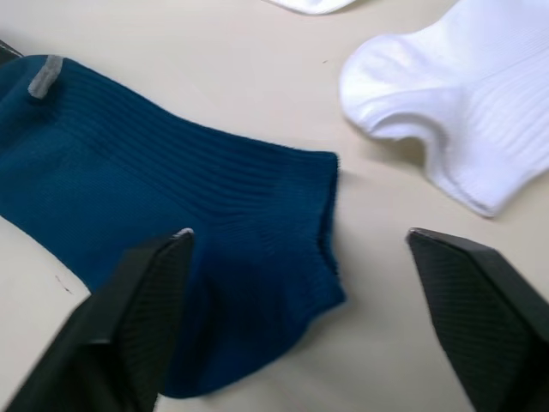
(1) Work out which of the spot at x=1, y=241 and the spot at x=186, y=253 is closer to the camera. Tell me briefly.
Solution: The spot at x=186, y=253, it seems.
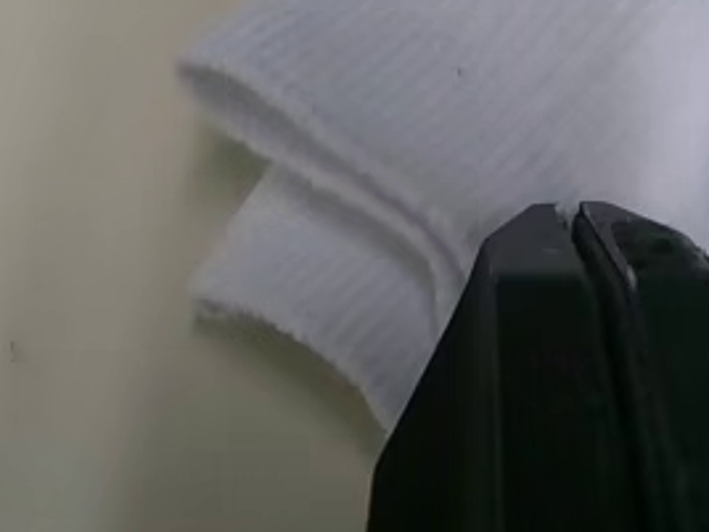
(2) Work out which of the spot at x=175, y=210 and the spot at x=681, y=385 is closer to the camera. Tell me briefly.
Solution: The spot at x=681, y=385, it seems.
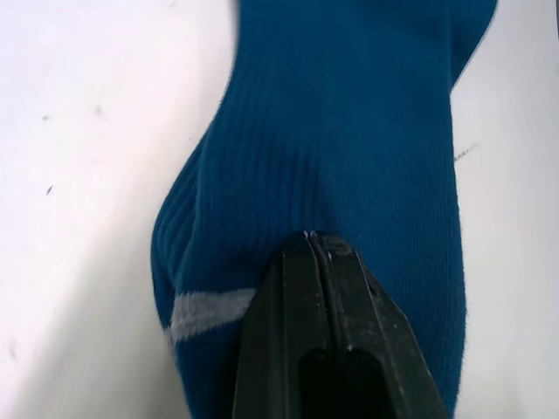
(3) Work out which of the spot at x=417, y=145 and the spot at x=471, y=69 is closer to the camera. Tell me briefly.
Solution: The spot at x=417, y=145, it seems.
